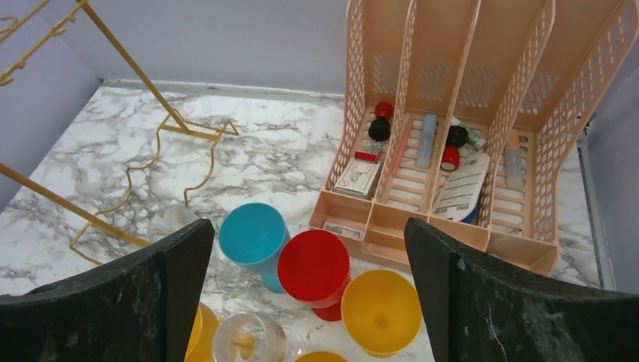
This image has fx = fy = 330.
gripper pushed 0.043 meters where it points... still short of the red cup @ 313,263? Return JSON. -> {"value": true}
